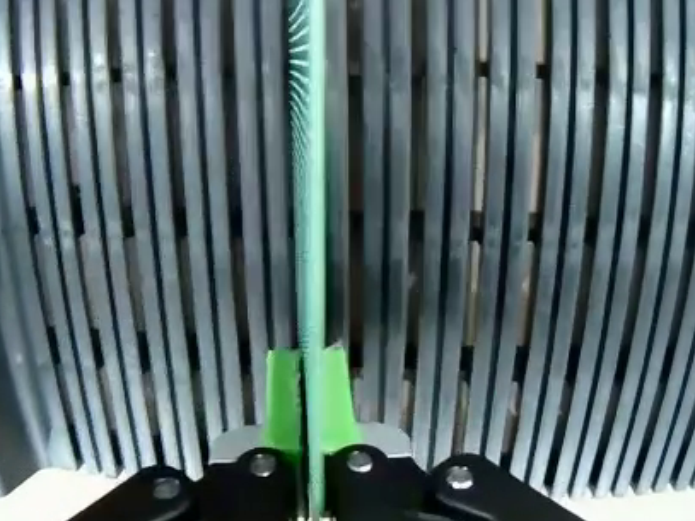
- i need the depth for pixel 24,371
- 18.2 centimetres
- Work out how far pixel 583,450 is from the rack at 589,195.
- 8.1 centimetres
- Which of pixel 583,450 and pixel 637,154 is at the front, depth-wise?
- pixel 637,154
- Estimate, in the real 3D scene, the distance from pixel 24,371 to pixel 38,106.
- 8.7 centimetres
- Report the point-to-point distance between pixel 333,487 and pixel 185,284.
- 8.6 centimetres
